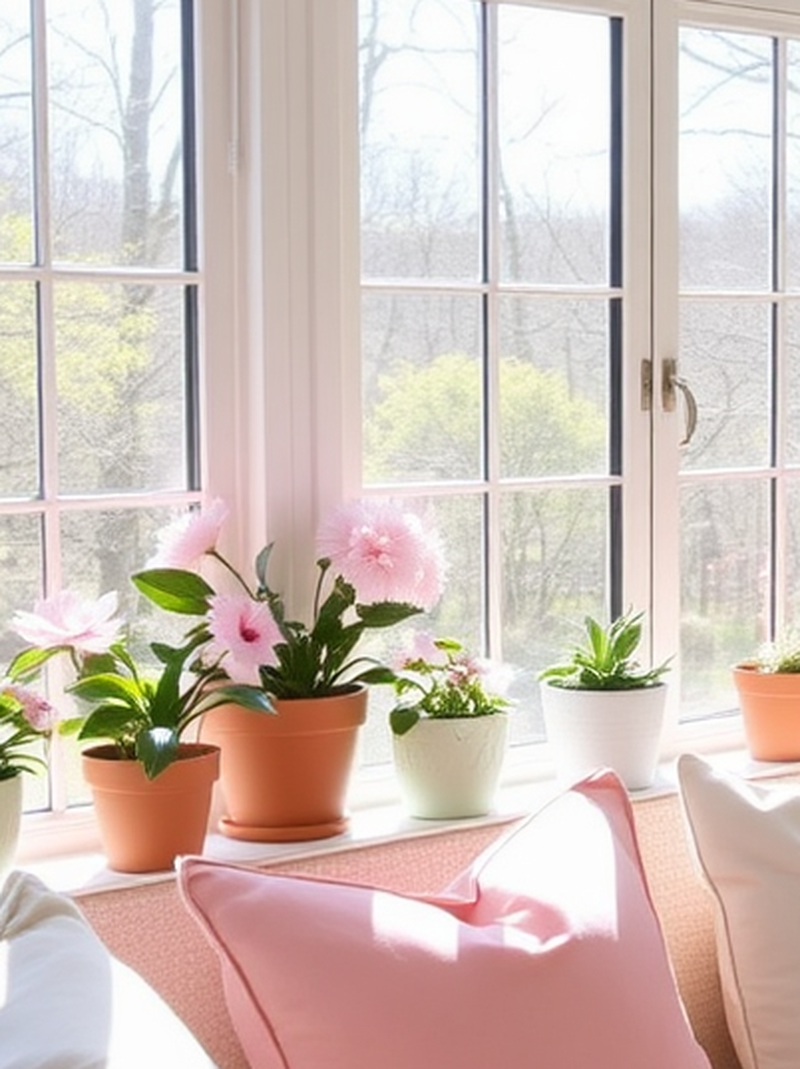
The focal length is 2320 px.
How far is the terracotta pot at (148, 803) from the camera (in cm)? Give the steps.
Edge pixels: (83, 776), (219, 776)
True span: about 16.0 cm
Apparent span = 219 - 83 = 136 px
Depth = focal length * true span / apparent span = 2320 * 16.0 / 136 = 272.9 cm
